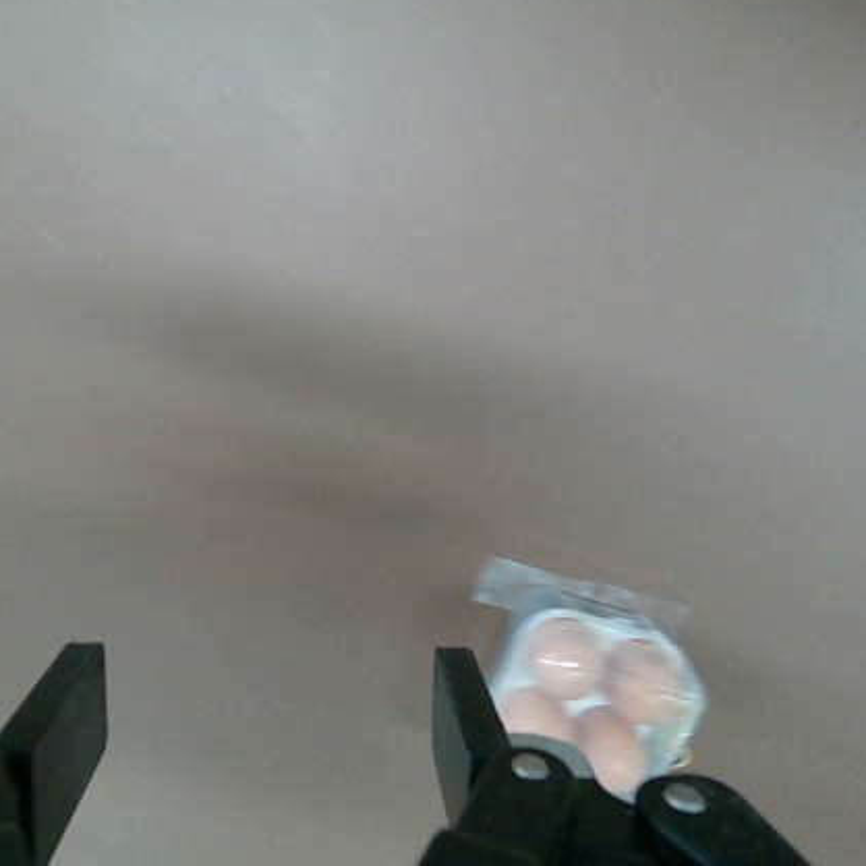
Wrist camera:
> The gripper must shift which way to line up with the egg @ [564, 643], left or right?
right
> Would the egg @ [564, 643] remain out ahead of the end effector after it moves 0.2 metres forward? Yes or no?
yes
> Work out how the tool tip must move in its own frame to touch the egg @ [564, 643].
0.146 metres to the right / 0.110 metres down / 0.272 metres forward
